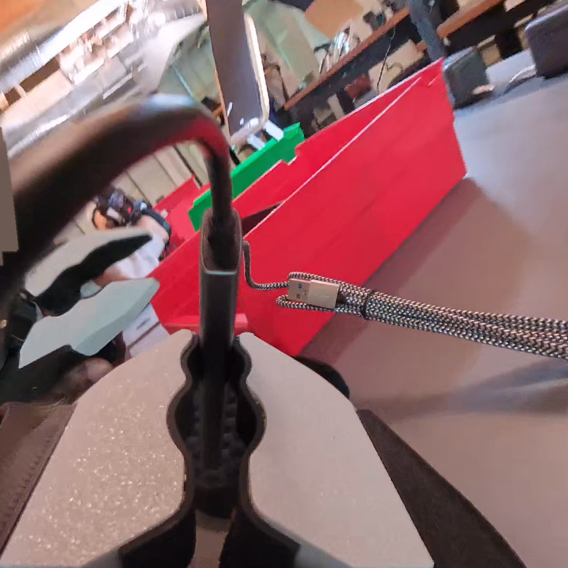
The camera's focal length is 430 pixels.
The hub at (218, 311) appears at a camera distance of 11 centimetres.
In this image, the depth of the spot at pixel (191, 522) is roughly 7 centimetres.
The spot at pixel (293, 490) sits 7 centimetres from the camera.
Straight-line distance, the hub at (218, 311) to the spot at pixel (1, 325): 20 centimetres.
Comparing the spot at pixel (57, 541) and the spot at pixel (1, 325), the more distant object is the spot at pixel (1, 325).
